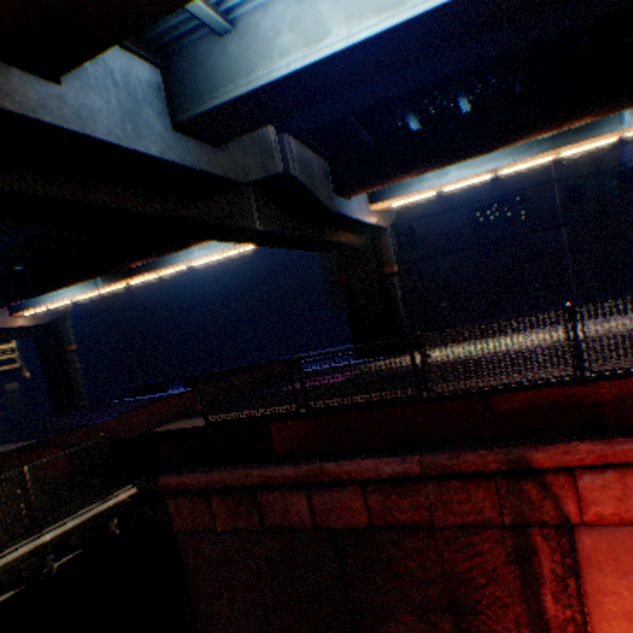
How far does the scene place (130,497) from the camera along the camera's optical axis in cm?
1276

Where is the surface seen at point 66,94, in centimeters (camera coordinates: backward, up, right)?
(-928, 373, -429)

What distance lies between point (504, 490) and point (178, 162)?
9.30 meters

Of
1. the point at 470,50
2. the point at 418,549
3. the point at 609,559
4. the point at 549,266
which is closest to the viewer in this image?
the point at 609,559

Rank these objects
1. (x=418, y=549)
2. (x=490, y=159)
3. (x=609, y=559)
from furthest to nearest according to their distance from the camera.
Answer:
1. (x=490, y=159)
2. (x=418, y=549)
3. (x=609, y=559)

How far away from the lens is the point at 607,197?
40.8 m

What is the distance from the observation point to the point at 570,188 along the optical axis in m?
41.2

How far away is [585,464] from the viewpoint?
31.0 ft

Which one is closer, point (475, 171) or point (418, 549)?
point (418, 549)

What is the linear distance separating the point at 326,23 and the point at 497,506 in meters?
9.38

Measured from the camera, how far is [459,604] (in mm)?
10300

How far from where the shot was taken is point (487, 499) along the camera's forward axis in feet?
32.8

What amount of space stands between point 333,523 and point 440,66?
13859mm

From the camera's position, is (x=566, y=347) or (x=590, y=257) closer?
(x=566, y=347)

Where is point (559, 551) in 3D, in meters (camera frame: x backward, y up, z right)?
(-9.69, -4.06, 4.08)

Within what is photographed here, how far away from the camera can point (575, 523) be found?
9.59m

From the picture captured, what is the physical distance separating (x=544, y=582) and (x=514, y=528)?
3.37ft

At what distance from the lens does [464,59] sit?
1766 centimetres

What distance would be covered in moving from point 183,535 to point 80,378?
3400 centimetres

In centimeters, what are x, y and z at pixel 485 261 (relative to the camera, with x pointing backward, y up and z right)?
(-4164, 363, 1161)

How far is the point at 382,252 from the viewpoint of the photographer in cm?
3262

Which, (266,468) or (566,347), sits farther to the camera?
(266,468)

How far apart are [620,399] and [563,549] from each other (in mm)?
2709
